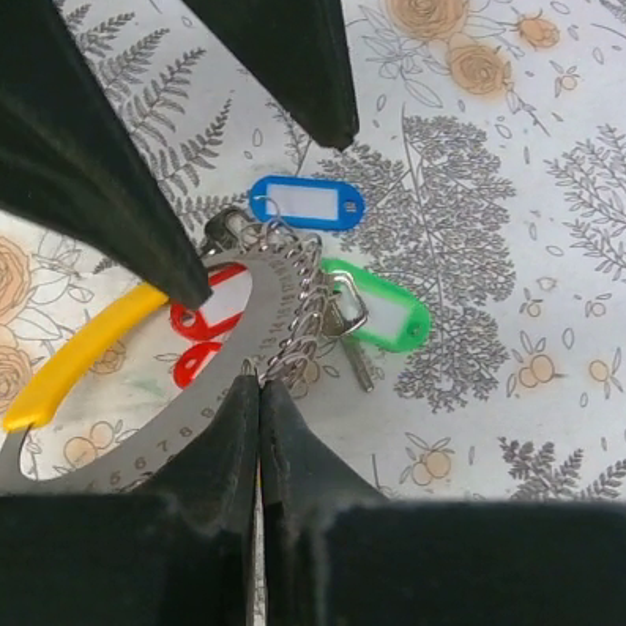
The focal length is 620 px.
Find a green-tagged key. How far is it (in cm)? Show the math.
Position in the image: (396, 327)
Opposite edges: (357, 336), (384, 279)
Span in pixels = √((384 - 357)² + (336 - 279)²) = 63 px
Actual span ≈ 2.4 cm
Distance = focal length · actual span / span in pixels = 620 · 2.4 / 63 = 23.6 cm
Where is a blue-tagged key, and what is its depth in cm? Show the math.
Position in the image: (309, 204)
Opposite edges: (249, 197), (364, 208)
Span in pixels = √((364 - 249)² + (208 - 197)²) = 116 px
Actual span ≈ 4.8 cm
Distance = focal length · actual span / span in pixels = 620 · 4.8 / 116 = 25.7 cm
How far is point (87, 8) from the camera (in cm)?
27.9
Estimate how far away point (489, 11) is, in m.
0.294
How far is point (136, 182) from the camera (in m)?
0.115
